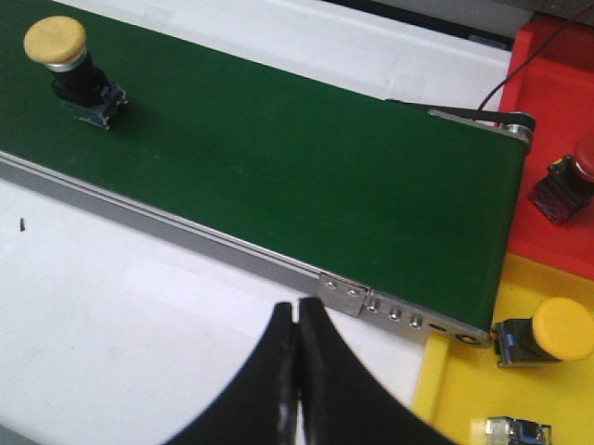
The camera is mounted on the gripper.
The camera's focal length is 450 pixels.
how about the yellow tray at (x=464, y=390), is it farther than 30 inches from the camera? No.
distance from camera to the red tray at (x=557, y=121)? From where the picture was taken, the red tray at (x=557, y=121) is about 17 inches away.
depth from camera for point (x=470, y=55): From the look of it, point (x=470, y=55) is 18 inches from the camera.
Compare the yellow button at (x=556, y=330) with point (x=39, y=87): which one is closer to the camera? The yellow button at (x=556, y=330) and point (x=39, y=87) differ in depth, and the closer of them is the yellow button at (x=556, y=330).
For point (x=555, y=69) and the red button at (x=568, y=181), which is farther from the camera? From the camera's viewpoint, the farther of point (x=555, y=69) and the red button at (x=568, y=181) is point (x=555, y=69).
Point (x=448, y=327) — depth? The estimated depth of point (x=448, y=327) from the camera is 11 inches.
